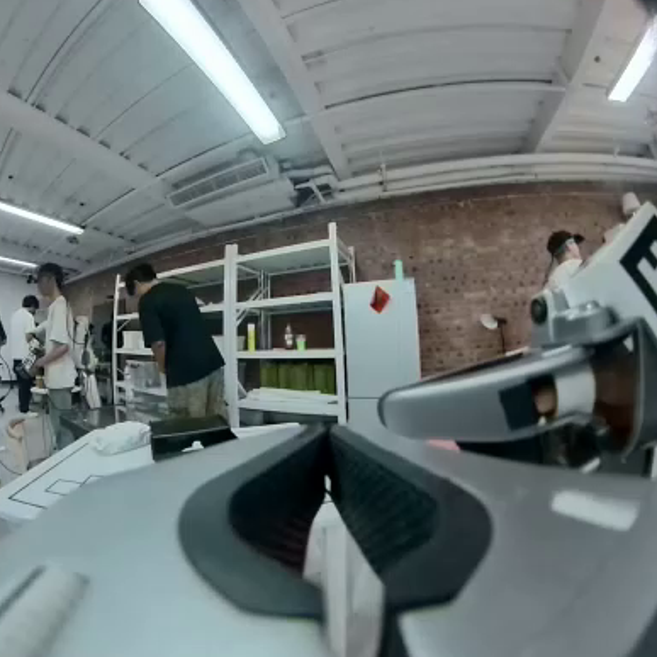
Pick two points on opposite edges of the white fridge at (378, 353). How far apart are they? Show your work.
Real size ≈ 51.8 cm
Opposite edges: (345, 355), (418, 351)
Size in the image = sqrt((418 - 345)^2 + (355 - 351)^2) = 73 px
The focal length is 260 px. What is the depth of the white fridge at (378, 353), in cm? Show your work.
Distance from the camera = focal length * real size / size in the image = 260 * 51.8 / 73 = 184.5 cm
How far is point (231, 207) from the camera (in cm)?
267.2
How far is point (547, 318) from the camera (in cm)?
13.2
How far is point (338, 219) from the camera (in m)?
2.675
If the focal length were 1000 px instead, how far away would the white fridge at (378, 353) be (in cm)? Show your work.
Distance from the camera = focal length * real size / size in the image = 1000 * 51.8 / 73 = 709.6 cm
